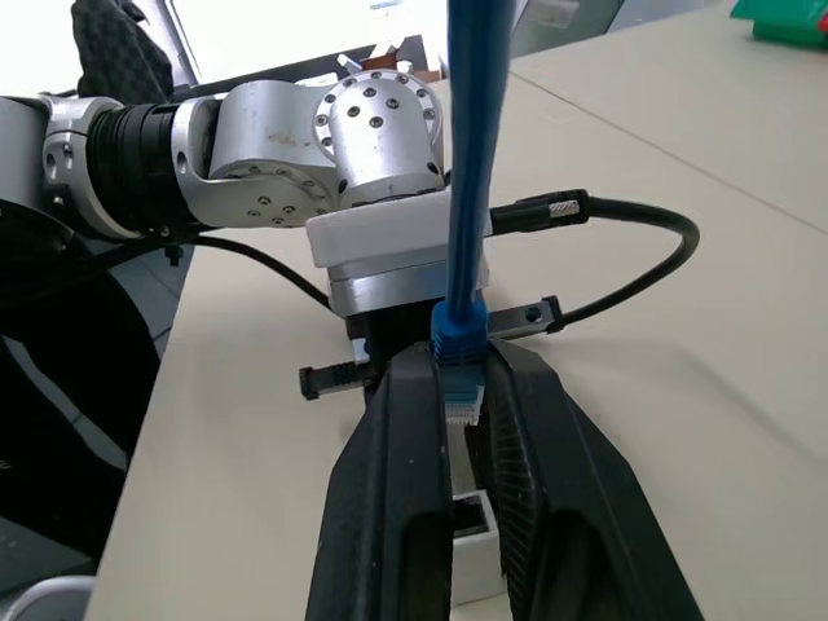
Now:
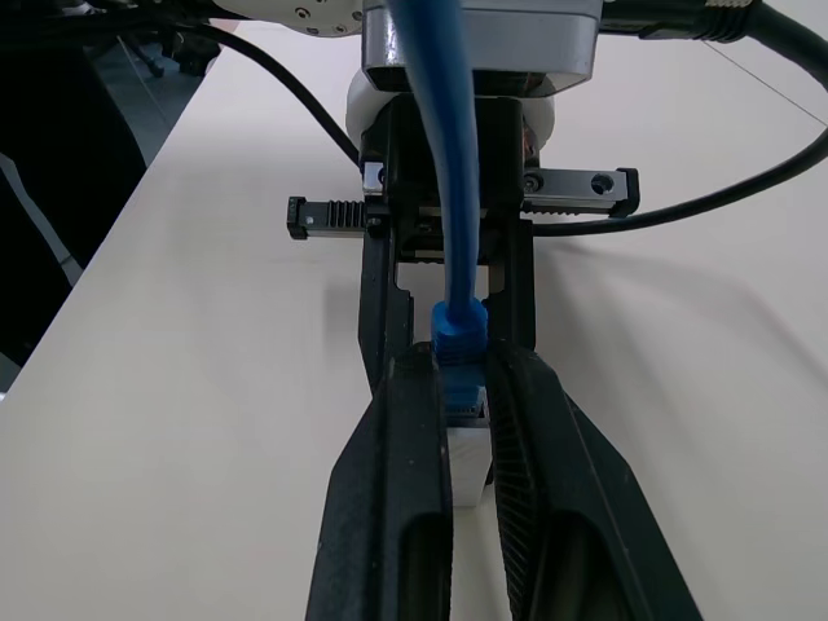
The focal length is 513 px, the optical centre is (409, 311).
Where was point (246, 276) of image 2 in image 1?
[272, 439]
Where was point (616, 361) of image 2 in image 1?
hidden
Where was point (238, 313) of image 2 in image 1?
[274, 475]
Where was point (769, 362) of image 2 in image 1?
[710, 413]
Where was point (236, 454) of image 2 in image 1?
[300, 601]
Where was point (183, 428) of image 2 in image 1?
[252, 589]
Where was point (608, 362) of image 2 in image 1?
hidden
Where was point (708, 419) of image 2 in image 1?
[671, 476]
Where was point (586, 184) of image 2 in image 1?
[522, 317]
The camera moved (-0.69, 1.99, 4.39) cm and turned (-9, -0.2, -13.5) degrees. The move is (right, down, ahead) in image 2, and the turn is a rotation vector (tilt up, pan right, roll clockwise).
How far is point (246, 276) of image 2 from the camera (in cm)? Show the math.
Match in image 1: (272, 439)
Lens distortion: small
Corrected for the turn = (272, 439) rotated by (9, 0.2, 13.5) degrees = (261, 322)
Disparity in y = 322 − 276 = 46 px
Pixels from centre = 322 − 311 = 11 px
Depth = (focal length × move down − pixels from centre × move ahead) ÷ disparity = (513 × 1.99 − 11 × 4.39) ÷ 46 = (1020.87 − 48.29) ÷ 46 = 972.58 ÷ 46 = 21.1 cm
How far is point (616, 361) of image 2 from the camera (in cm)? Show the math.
Match in image 1: hidden, so can't triangulate
Estimated depth ≈ 17.5 cm
